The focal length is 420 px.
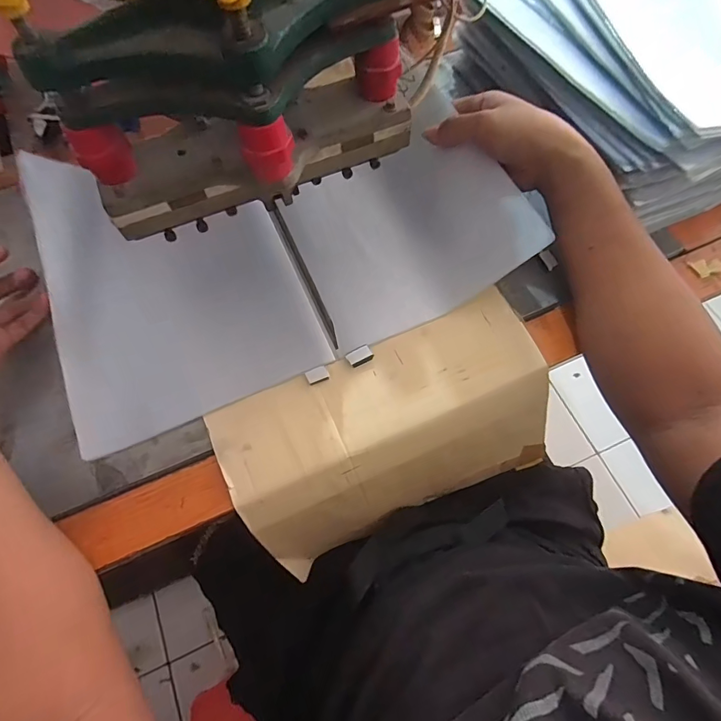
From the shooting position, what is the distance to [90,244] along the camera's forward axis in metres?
0.415

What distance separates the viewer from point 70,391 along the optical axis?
1.208ft

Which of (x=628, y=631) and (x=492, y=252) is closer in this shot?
(x=628, y=631)

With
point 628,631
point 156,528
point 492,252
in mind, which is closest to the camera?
point 628,631

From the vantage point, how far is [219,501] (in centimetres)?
34.9

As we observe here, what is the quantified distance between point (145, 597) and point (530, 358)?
1098 mm

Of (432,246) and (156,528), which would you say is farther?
(432,246)

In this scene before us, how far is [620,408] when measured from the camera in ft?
1.247

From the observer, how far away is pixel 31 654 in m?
0.270

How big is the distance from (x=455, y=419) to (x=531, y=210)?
0.674 feet

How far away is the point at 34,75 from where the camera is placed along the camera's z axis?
0.259m

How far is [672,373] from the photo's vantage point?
13.08 inches

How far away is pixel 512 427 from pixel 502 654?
0.652 feet

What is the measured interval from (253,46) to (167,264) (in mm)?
253

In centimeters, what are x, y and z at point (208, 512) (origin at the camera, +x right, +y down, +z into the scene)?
(-12.6, 12.6, 34.7)

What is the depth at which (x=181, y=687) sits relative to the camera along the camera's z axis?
0.980m

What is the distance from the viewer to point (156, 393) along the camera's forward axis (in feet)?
1.269

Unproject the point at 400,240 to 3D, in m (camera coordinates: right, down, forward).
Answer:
(0.042, -0.126, 0.442)

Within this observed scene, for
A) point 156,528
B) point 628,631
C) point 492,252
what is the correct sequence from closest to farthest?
point 628,631, point 156,528, point 492,252

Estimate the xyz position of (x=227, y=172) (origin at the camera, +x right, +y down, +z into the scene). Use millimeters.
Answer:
(-106, -150, 335)

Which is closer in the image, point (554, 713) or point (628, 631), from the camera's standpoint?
point (554, 713)

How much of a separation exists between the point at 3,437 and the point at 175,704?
3.047ft

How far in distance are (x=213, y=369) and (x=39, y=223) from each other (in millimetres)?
219
